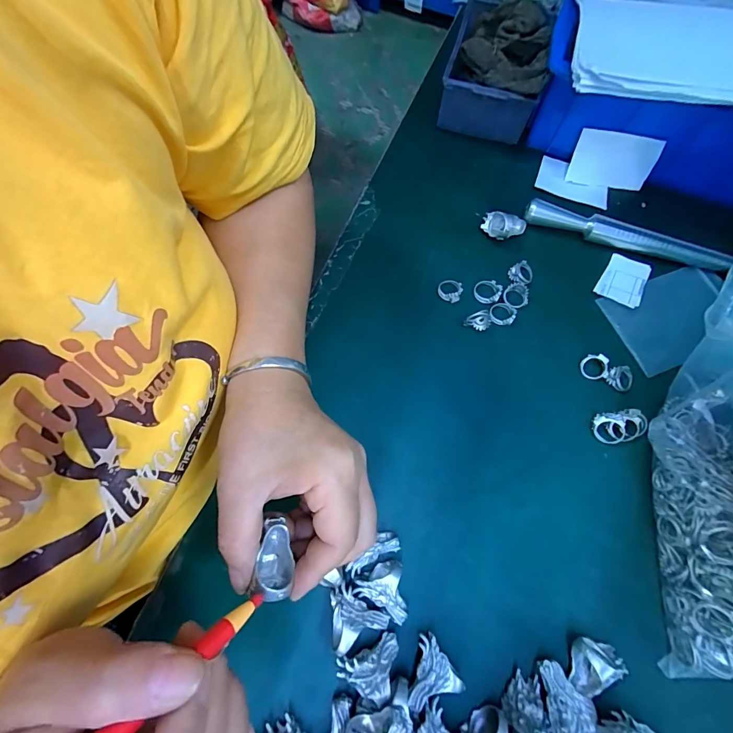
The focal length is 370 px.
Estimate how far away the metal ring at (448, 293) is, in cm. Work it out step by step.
Edges: (436, 290), (463, 290)
Real span ≈ 2.4 cm
Span in the image = 463 - 436 = 27 px
Depth = focal length * real span / span in the image = 370 * 2.4 / 27 = 32.9 cm
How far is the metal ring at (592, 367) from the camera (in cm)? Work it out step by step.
Edges: (579, 367), (609, 367)
Real span ≈ 2.5 cm
Span in the image = 609 - 579 = 30 px
Depth = focal length * real span / span in the image = 370 * 2.5 / 30 = 30.8 cm
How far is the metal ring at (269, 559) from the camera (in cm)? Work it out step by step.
Edges: (283, 516), (263, 602)
Real span ≈ 4.5 cm
Span in the image = sqrt((283 - 263)^2 + (602 - 516)^2) = 88 px
Depth = focal length * real span / span in the image = 370 * 4.5 / 88 = 18.9 cm
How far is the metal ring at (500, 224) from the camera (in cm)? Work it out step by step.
Edges: (482, 220), (524, 231)
Real span ≈ 4.1 cm
Span in the image = sqrt((524 - 482)^2 + (231 - 220)^2) = 43 px
Depth = focal length * real span / span in the image = 370 * 4.1 / 43 = 35.3 cm
